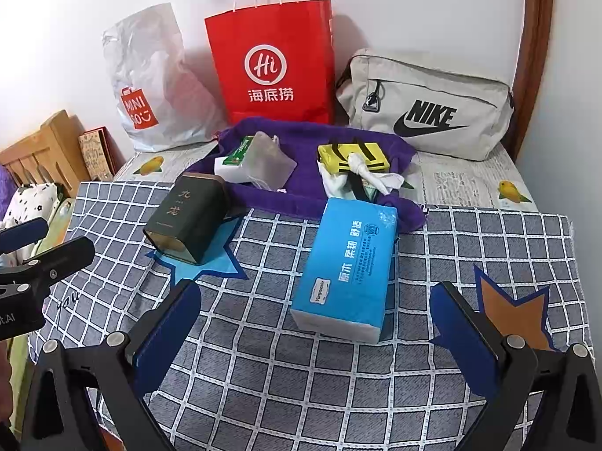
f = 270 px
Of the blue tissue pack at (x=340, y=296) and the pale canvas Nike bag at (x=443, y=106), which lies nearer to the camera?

The blue tissue pack is in front.

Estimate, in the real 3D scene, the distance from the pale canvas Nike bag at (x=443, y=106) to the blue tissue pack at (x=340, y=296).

Straight line: 15.4 in.

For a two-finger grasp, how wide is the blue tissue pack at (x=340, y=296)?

Roughly 3.3 in.

